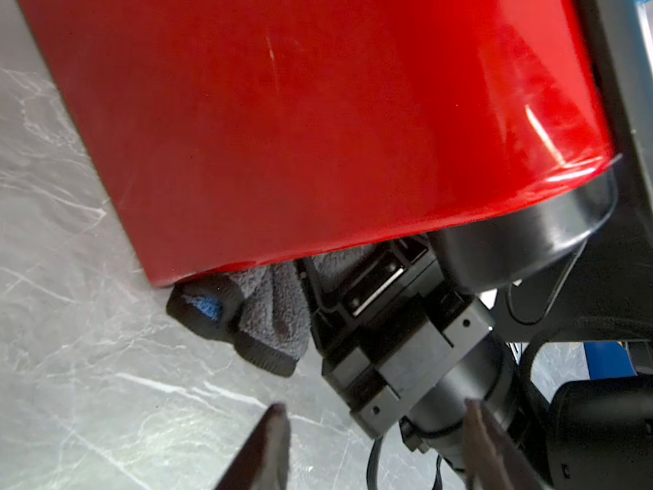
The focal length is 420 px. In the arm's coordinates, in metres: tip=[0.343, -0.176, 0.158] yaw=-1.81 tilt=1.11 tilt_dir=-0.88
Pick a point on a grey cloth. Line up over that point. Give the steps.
Grey cloth: at (263, 315)
Where the gripper would land: (125, 385)
Gap right in the image: about 0.028 m
Gap up in the image: about 0.026 m
Image right, in the arm's axes = (cos(yaw), sin(yaw)) = (cos(-1.81), sin(-1.81)) = (-0.237, -0.972)
Image up, in the arm's axes = (-sin(yaw), cos(yaw)) = (0.972, -0.237)
Move = gap right * image right + gap up * image up = 0.028 * (-0.237, -0.972) + 0.026 * (0.972, -0.237) = (0.019, -0.033) m
Target = tip + move = (0.343, -0.176) + (0.019, -0.033) = (0.362, -0.209) m
Length of the move = sqrt(0.019^2 + (-0.033)^2) = 0.038 m
Lined up already (within 0.02 m)? 0.038 >= 0.02, so no
